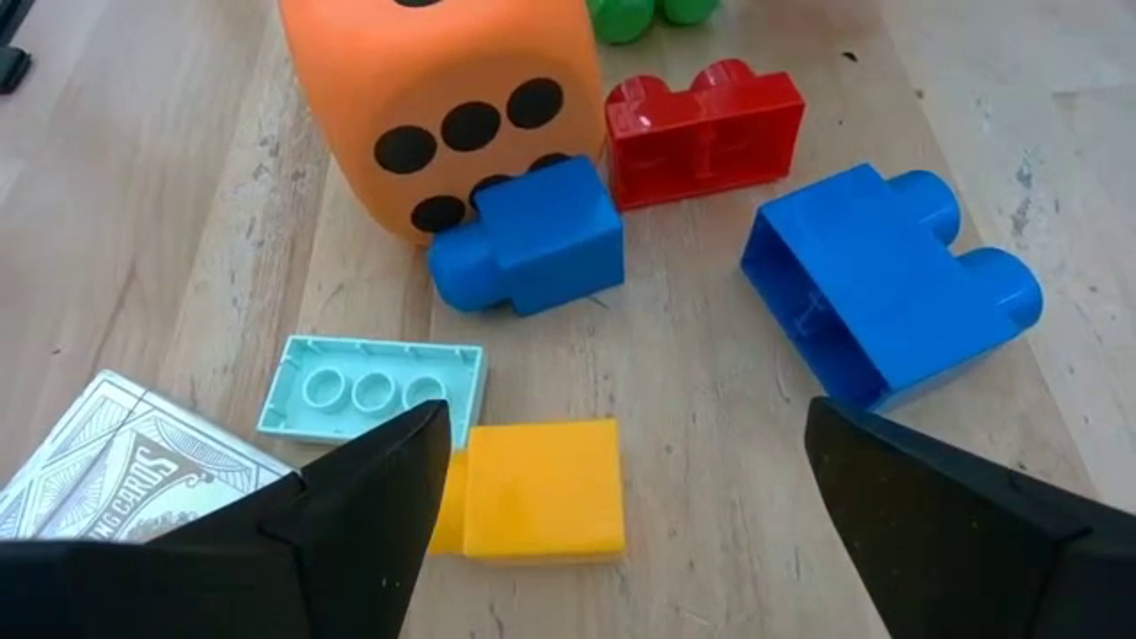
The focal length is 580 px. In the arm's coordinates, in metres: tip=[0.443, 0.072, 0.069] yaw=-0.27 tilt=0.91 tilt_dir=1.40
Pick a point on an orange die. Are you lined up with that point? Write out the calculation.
Orange die: pixel (451, 82)
Spot straight below the gripper: (636, 501)
Gap right in the picture ≈ -0.040 m
Gap up in the picture ≈ 0.087 m
Picture right, in the arm's axes = (cos(yaw), sin(yaw)) = (cos(-0.27), sin(-0.27)) = (0.964, -0.267)
Picture up, in the arm's axes = (-sin(yaw), cos(yaw)) = (0.267, 0.964)
Move = gap right · picture right + gap up · picture up = -0.040 · (0.964, -0.267) + 0.087 · (0.267, 0.964) = (-0.015, 0.095) m
Target = tip + move = (0.443, 0.072) + (-0.015, 0.095) = (0.428, 0.167) m
Distance to move = √((-0.015)² + 0.095²) = 0.096 m
Lined up (within 0.02 m)? 0.096 ≥ 0.02, so no
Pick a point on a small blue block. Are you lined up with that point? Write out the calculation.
Small blue block: pixel (348, 382)
Spot straight below the gripper: (636, 501)
Gap right in the picture ≈ -0.085 m
Gap up in the picture ≈ 0.034 m
Picture right, in the arm's axes = (cos(yaw), sin(yaw)) = (cos(-0.27), sin(-0.27)) = (0.964, -0.267)
Picture up, in the arm's axes = (-sin(yaw), cos(yaw)) = (0.267, 0.964)
Move = gap right · picture right + gap up · picture up = -0.085 · (0.964, -0.267) + 0.034 · (0.267, 0.964) = (-0.073, 0.055) m
Target = tip + move = (0.443, 0.072) + (-0.073, 0.055) = (0.370, 0.127) m
Distance to move = √((-0.073)² + 0.055²) = 0.091 m
Lined up (within 0.02 m)? 0.091 ≥ 0.02, so no
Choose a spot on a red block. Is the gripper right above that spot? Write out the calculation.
Red block: pixel (703, 141)
Spot straight below the gripper: (636, 501)
Gap right in the picture ≈ 0.028 m
Gap up in the picture ≈ 0.107 m
Picture right, in the arm's axes = (cos(yaw), sin(yaw)) = (cos(-0.27), sin(-0.27)) = (0.964, -0.267)
Picture up, in the arm's axes = (-sin(yaw), cos(yaw)) = (0.267, 0.964)
Move = gap right · picture right + gap up · picture up = 0.028 · (0.964, -0.267) + 0.107 · (0.267, 0.964) = (0.056, 0.096) m
Target = tip + move = (0.443, 0.072) + (0.056, 0.096) = (0.499, 0.168) m
Distance to move = √(0.056² + 0.096²) = 0.111 m
Lined up (within 0.02 m)? 0.111 ≥ 0.02, so no
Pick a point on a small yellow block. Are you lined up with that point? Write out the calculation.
Small yellow block: pixel (542, 473)
Spot straight below the gripper: (636, 501)
Gap right in the picture ≈ -0.022 m
Gap up in the picture ≈ 0.000 m
Picture right, in the arm's axes = (cos(yaw), sin(yaw)) = (cos(-0.27), sin(-0.27)) = (0.964, -0.267)
Picture up, in the arm's axes = (-sin(yaw), cos(yaw)) = (0.267, 0.964)
Move = gap right · picture right + gap up · picture up = -0.022 · (0.964, -0.267) + 0.000 · (0.267, 0.964) = (-0.021, 0.006) m
Target = tip + move = (0.443, 0.072) + (-0.021, 0.006) = (0.422, 0.078) m
Distance to move = √((-0.021)² + 0.006²) = 0.022 m
Lined up (within 0.02 m)? 0.022 ≥ 0.02, so no
